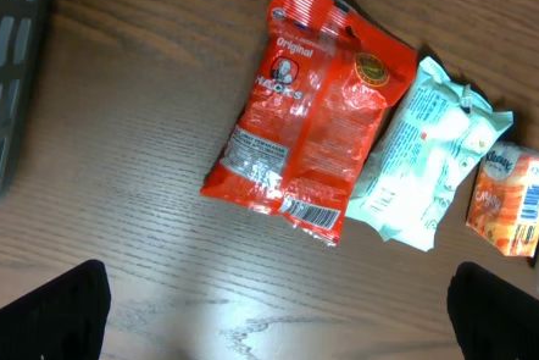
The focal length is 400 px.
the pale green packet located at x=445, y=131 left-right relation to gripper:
right
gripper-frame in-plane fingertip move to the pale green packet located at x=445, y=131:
12.2 centimeters right, 4.5 centimeters down
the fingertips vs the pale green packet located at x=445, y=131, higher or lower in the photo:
lower
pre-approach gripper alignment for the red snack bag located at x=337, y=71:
4.1 centimeters right, 0.0 centimeters up
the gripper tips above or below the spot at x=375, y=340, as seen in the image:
above
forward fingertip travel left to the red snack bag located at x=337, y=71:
18.3 centimeters
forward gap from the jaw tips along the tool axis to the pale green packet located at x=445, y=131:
18.8 centimeters
